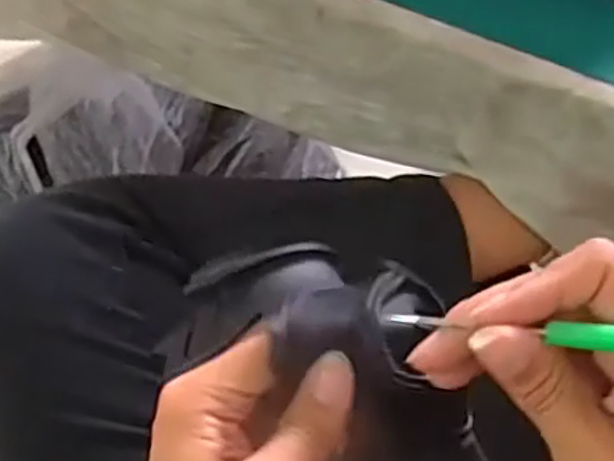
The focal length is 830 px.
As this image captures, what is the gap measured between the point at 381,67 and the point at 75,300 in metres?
0.265

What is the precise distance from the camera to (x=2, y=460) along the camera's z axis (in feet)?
1.748

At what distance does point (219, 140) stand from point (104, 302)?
2.311ft

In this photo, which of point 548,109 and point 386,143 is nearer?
point 548,109

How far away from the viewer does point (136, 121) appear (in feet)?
3.677

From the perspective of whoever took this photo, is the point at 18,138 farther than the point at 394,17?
Yes

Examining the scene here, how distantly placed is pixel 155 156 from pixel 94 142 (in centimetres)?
7.9

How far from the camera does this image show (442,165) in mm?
682

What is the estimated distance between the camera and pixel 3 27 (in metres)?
1.178

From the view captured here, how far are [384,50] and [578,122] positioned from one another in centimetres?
14.9

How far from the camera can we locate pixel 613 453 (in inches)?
9.87

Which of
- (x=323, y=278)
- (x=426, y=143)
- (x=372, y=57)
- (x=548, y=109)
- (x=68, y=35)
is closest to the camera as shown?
(x=323, y=278)

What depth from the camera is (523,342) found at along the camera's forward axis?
25.5cm

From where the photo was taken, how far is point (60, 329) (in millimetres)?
530

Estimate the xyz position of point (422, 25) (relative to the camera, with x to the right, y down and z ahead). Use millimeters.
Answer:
(79, -140, 558)

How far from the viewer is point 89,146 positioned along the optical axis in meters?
1.092

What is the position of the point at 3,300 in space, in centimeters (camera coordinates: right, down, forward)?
(-18.5, 4.3, 53.5)

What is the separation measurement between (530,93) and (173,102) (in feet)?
2.438

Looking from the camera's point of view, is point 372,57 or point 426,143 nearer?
point 372,57

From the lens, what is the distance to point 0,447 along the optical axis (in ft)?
1.750

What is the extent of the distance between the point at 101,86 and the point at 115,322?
0.680m

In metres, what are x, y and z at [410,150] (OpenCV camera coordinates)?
(0.089, -0.068, 0.698)

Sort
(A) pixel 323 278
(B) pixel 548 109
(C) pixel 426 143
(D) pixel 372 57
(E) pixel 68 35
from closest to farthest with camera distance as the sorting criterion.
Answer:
(A) pixel 323 278, (B) pixel 548 109, (D) pixel 372 57, (C) pixel 426 143, (E) pixel 68 35
